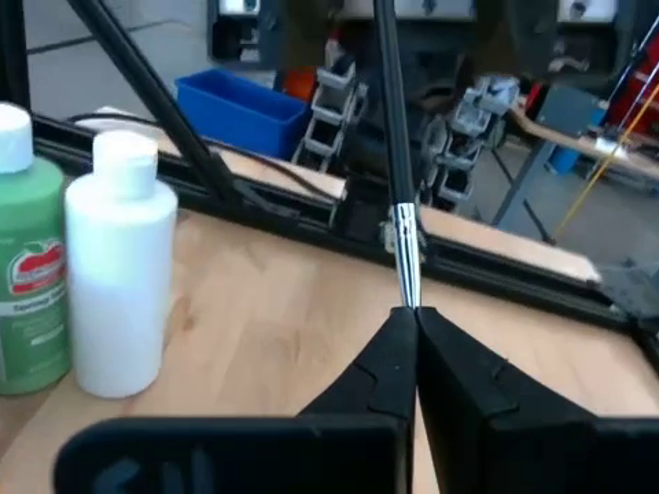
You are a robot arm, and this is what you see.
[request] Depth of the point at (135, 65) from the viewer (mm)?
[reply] In this image, the depth of the point at (135, 65) is roughly 403 mm.
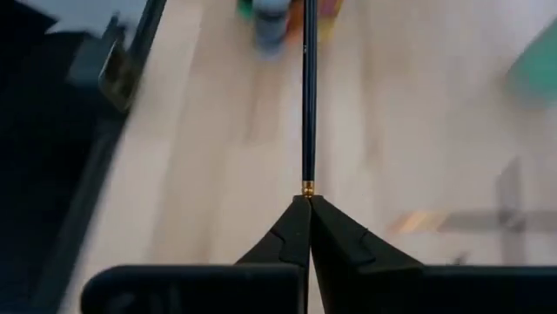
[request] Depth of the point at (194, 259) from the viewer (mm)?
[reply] In this image, the depth of the point at (194, 259) is roughly 218 mm.
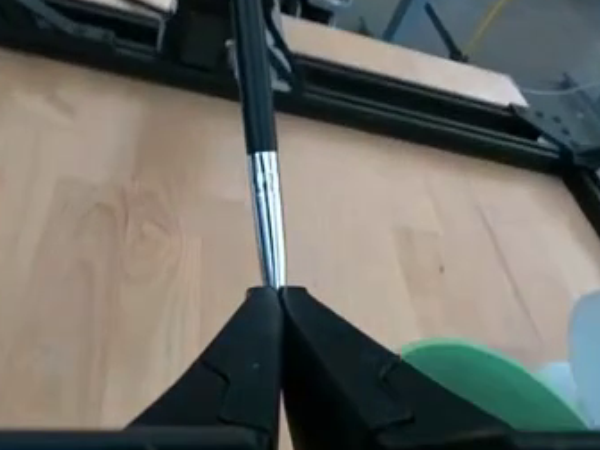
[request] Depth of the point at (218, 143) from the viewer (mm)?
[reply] In this image, the depth of the point at (218, 143) is roughly 430 mm.
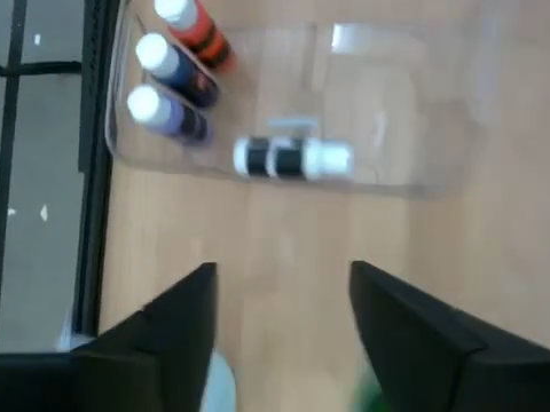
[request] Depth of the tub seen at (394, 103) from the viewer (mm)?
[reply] In this image, the depth of the tub seen at (394, 103) is roughly 334 mm.
